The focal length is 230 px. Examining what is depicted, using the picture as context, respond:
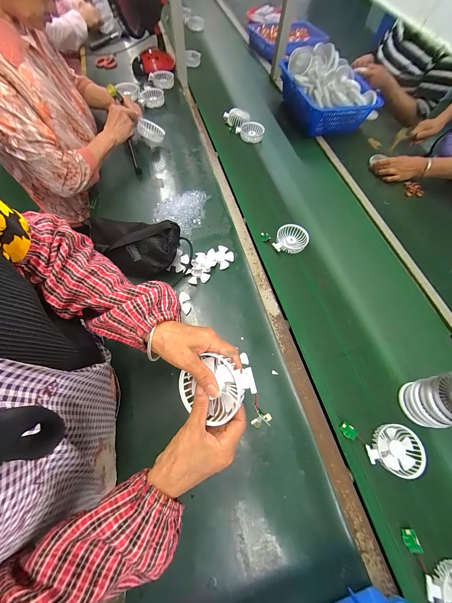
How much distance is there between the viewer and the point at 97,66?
103.6cm

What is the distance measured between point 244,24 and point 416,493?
174.6cm

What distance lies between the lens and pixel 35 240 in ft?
0.922

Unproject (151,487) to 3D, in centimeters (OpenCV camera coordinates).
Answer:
(-7.6, 19.0, 23.6)

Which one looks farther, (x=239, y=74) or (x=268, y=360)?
(x=239, y=74)

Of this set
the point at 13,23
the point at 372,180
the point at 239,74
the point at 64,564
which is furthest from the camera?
the point at 239,74

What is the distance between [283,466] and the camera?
0.449 meters

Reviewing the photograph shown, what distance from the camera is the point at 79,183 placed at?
0.643 m

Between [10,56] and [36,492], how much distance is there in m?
0.845

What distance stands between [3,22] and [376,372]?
1.136 m

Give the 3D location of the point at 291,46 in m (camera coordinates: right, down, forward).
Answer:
(0.259, -1.004, 0.908)

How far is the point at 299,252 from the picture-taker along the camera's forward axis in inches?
25.28

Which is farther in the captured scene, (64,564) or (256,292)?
(256,292)

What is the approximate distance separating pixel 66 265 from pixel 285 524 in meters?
0.564

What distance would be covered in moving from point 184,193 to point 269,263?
0.340 meters

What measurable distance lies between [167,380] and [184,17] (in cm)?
184.5

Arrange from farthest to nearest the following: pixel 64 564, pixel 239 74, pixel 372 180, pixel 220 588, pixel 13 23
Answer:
pixel 239 74 > pixel 372 180 > pixel 13 23 > pixel 220 588 > pixel 64 564

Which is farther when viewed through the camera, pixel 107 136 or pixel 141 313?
pixel 107 136

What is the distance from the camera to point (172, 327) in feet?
0.941

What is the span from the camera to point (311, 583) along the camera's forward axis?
38.4cm

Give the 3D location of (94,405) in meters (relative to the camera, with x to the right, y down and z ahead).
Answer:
(-0.193, 0.153, 0.339)

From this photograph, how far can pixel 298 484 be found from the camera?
0.436 metres

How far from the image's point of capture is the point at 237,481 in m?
0.440
